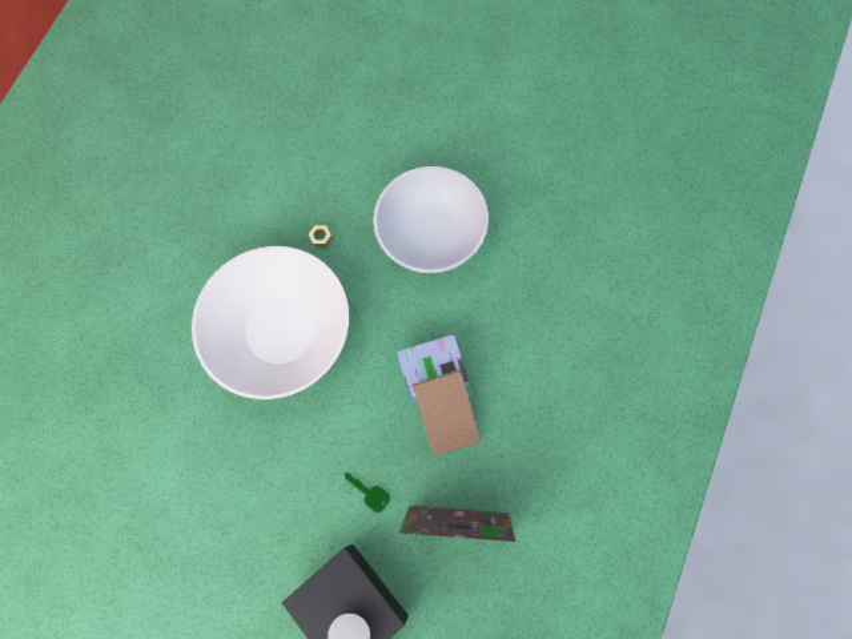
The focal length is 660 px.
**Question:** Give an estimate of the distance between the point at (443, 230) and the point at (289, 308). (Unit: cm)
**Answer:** 16.8

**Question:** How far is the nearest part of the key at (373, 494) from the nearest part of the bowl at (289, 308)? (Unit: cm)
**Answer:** 8.5

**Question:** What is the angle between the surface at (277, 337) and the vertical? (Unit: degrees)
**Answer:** 90

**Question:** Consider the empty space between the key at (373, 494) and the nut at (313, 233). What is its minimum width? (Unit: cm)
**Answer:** 22.0

